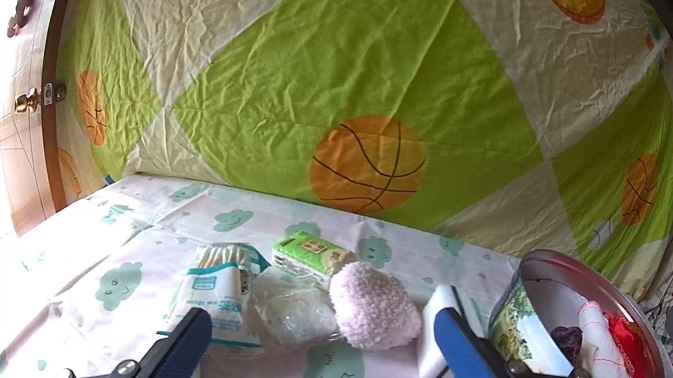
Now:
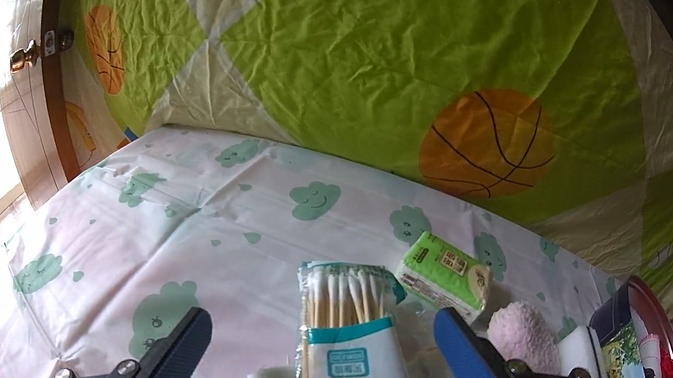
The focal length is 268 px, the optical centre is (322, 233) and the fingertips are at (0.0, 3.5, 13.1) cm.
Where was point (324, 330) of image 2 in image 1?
[197, 269]
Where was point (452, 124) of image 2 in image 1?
[328, 153]
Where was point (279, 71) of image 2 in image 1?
[209, 129]
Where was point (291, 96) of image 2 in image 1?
[218, 148]
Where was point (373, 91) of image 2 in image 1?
[269, 138]
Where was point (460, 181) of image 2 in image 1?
[350, 198]
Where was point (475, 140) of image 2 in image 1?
[349, 161]
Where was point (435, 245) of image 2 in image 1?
[302, 237]
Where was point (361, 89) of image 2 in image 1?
[261, 138]
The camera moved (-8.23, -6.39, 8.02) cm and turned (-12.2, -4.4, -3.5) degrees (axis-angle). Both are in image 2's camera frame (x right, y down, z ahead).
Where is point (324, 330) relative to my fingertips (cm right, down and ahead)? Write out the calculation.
In image 1: (197, 269)
Lens distortion: small
With the camera's turn undone = (197, 269) rotated by (12.2, 4.4, 3.5) degrees = (221, 205)
Disparity in y = 205 - 330 = -125 px
Pixels from centre = 205 - 233 = -28 px
Depth = (focal length × move down - pixels from centre × move ahead) / disparity = (268 × (-6.39) - (-28) × 8.02) / (-125) = (-1712.52 - (-224.56)) / (-125) = -1487.96 / (-125) = 11.9 cm
Right of the camera ≈ 0.1 cm
Down from the camera ≈ 4.5 cm
Offset = (right, down, depth) - fingertips = (0.1, 4.5, 11.9) - (0.0, 3.5, 13.1) = (0.1, 1.0, -1.2) cm
If I closed now, would that point be between the fingertips? yes
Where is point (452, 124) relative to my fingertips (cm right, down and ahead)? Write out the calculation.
In image 1: (328, 153)
Lens distortion: too large to triangulate
Depth by eye ≈ 21.7 cm
Right of the camera ≈ 12.4 cm
Down from the camera ≈ -10.3 cm
Offset = (right, down, depth) - fingertips = (12.4, -10.3, 21.7) - (0.0, 3.5, 13.1) = (12.4, -13.8, 8.6) cm
If I closed now, would that point be between the fingertips? no
